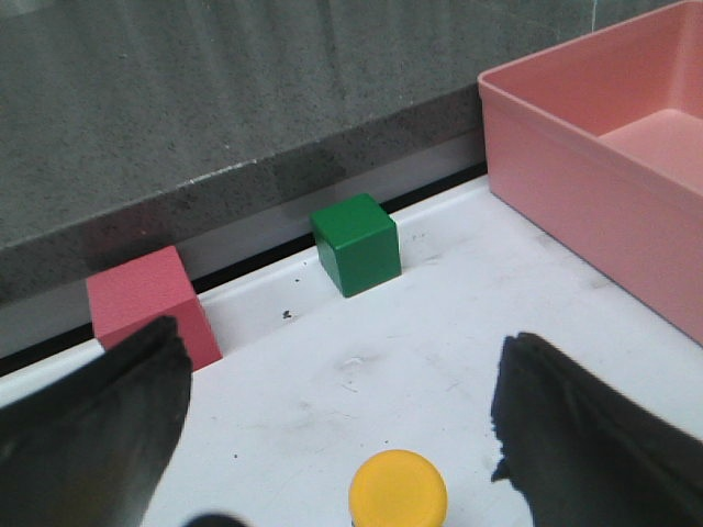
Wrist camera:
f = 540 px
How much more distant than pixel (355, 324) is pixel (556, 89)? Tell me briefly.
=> Close to 5.8 cm.
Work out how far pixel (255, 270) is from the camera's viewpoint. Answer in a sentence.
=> It's about 43.0 cm away.
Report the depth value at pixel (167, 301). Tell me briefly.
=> Somewhere near 32.8 cm.
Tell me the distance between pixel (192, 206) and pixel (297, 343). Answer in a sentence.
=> They're about 11.9 cm apart.
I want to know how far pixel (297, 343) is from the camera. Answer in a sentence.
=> It's about 36.9 cm away.
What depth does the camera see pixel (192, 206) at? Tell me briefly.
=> Somewhere near 37.5 cm.
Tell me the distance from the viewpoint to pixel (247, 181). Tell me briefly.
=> Looks like 38.3 cm.
